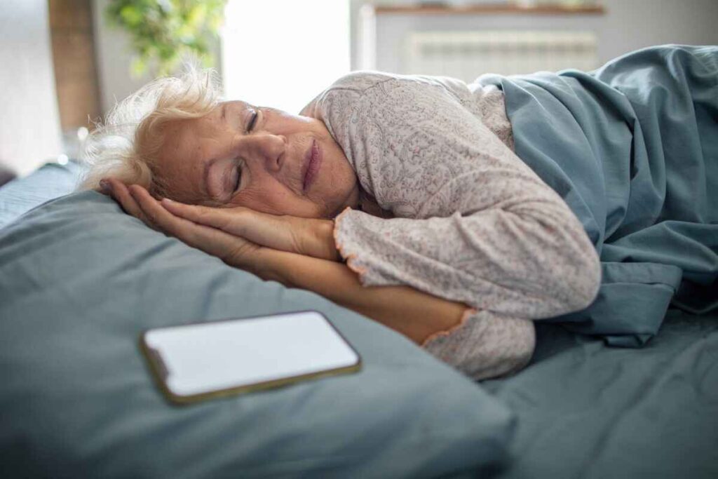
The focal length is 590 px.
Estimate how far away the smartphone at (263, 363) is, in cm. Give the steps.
Opposite edges: (148, 369), (351, 345)
True span parallel to the image plane ~ 20.8 cm
Span in the image = sqrt((351 - 148)**2 + (369 - 345)**2) = 204 px
Distance = focal length * true span / span in the image = 590 * 20.8 / 204 = 60.2 cm
